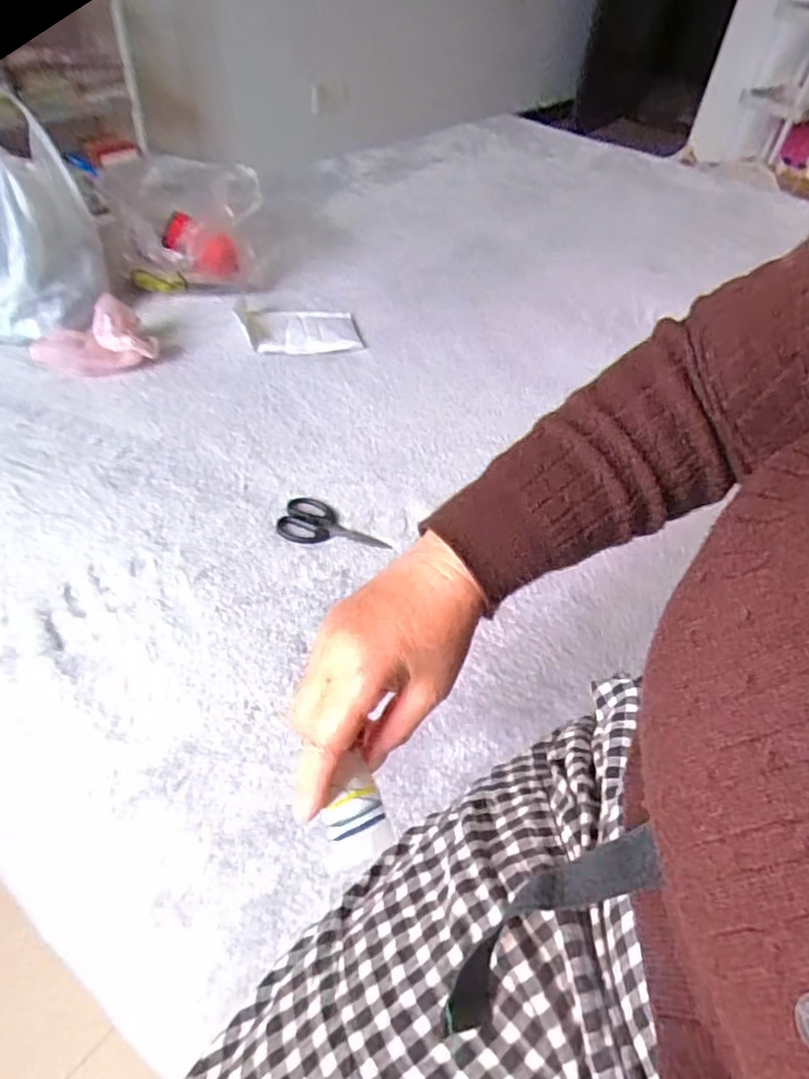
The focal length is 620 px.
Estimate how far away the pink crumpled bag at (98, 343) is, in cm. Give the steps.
Edges: (37, 363), (125, 304)
Physical size ≈ 13.2 cm
Apparent size = √((125 − 37)² + (363 − 304)²) = 106 px
Distance from the camera = focal length × physical size / apparent size = 620 × 13.2 / 106 = 77.2 cm
